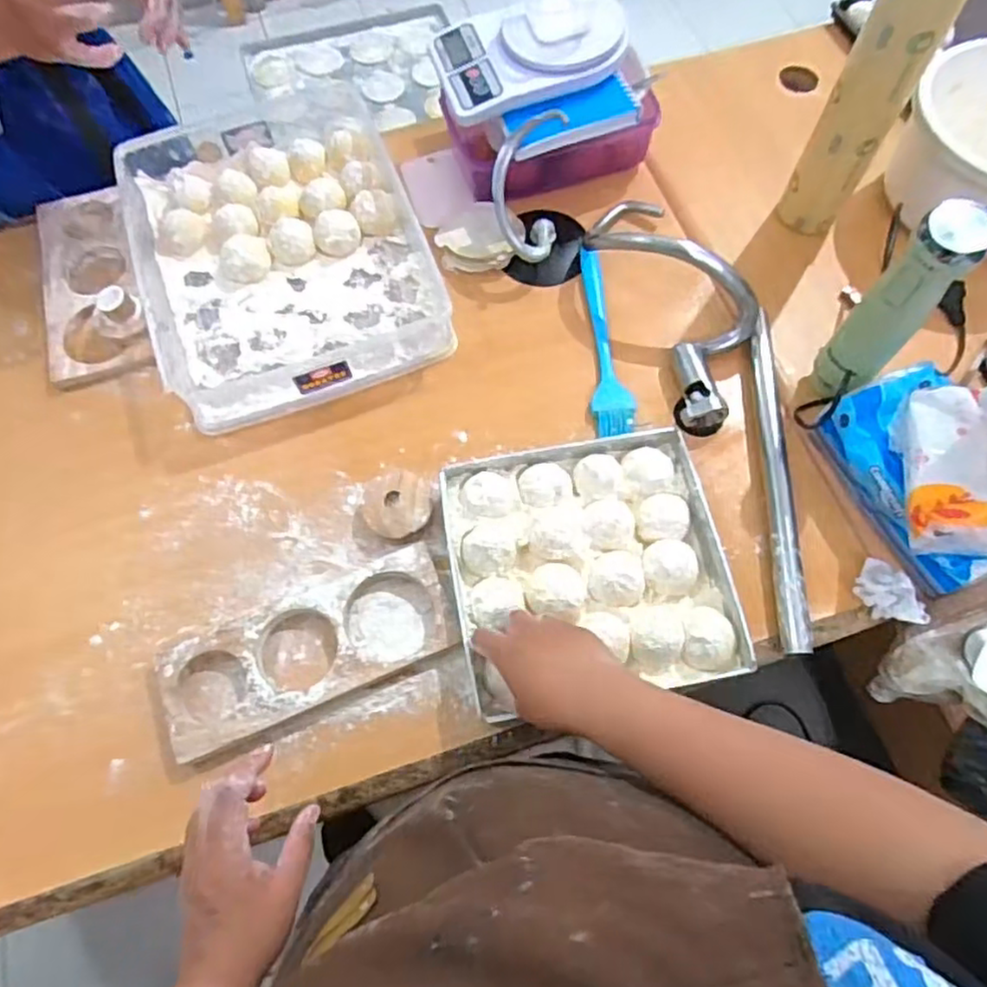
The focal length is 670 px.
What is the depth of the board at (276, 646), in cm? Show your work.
Opposite edges: (161, 717), (443, 587)
Physical size: about 26.6 cm
Apparent size = sqrt((443 - 161)^2 + (717 - 587)^2) = 311 px
Distance from the camera = focal length * physical size / apparent size = 670 * 26.6 / 311 = 57.3 cm
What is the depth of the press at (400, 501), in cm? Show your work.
Opposite edges: (359, 507), (433, 507)
Physical size: about 6.9 cm
Apparent size = 433 - 359 = 74 px
Distance from the camera = focal length * physical size / apparent size = 670 * 6.9 / 74 = 62.5 cm
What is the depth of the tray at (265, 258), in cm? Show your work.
Opposite edges: (238, 112), (325, 403)
Physical size: about 32.9 cm
Apparent size = sqrt((325 - 238)^2 + (403 - 112)^2) = 304 px
Distance from the camera = focal length * physical size / apparent size = 670 * 32.9 / 304 = 72.5 cm
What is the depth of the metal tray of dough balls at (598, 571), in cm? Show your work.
Opposite edges: (454, 600), (721, 544)
Physical size: about 23.8 cm
Apparent size = sqrt((721 - 454)^2 + (600 - 544)^2) = 273 px
Distance from the camera = focal length * physical size / apparent size = 670 * 23.8 / 273 = 58.4 cm
